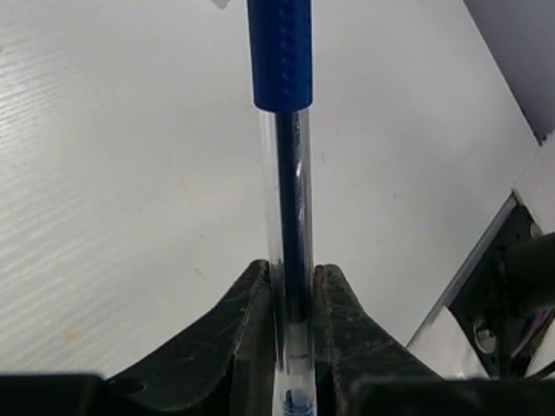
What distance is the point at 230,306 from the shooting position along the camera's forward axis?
0.111 meters

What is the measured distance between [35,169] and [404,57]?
1.190ft

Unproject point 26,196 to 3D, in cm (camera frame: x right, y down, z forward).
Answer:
(-10.9, -0.5, 26.9)

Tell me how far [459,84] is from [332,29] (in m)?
0.188

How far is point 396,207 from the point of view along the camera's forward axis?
0.455 m

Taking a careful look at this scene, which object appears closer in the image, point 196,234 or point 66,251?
point 66,251

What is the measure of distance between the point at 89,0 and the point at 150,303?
164 millimetres

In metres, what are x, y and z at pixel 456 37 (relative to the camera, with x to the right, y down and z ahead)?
(0.192, -0.182, 0.628)

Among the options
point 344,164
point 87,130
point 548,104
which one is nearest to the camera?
point 87,130

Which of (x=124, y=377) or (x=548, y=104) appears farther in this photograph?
(x=548, y=104)

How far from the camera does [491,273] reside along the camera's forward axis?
511mm

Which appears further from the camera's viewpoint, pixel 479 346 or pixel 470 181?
pixel 470 181

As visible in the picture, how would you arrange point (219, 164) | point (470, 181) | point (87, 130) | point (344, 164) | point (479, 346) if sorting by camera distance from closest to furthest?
1. point (87, 130)
2. point (219, 164)
3. point (344, 164)
4. point (479, 346)
5. point (470, 181)

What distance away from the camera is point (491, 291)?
50.2cm

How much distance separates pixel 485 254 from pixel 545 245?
0.052 meters

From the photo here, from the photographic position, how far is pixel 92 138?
0.300 metres

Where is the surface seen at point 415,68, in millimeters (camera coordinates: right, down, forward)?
(127, -129, 543)

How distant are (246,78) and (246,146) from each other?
49mm

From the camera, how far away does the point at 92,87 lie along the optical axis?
0.309 m

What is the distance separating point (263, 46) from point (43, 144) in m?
0.212

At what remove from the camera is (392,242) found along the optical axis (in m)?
0.437

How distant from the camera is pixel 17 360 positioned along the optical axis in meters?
0.246

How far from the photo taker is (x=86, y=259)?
278 millimetres
